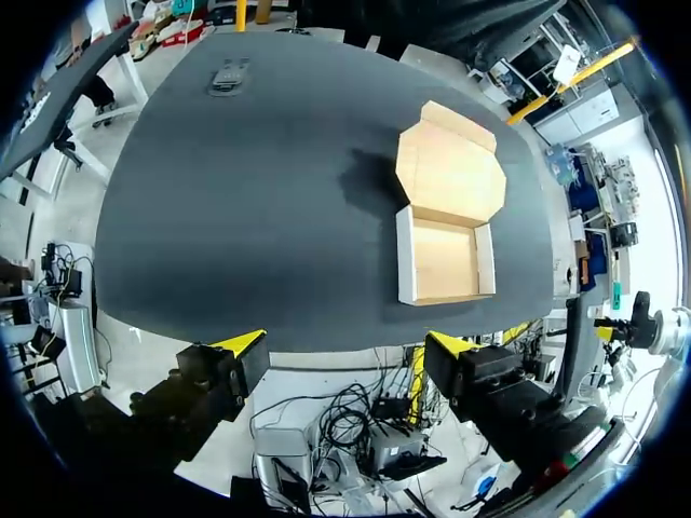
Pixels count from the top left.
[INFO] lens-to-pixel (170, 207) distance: 25.4 centimetres
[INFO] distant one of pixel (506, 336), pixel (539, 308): pixel (506, 336)
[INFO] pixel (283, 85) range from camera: 33.6 centimetres
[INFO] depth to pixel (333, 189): 33.5 centimetres
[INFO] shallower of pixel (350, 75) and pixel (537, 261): pixel (350, 75)
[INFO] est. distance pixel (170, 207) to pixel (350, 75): 44.1 centimetres
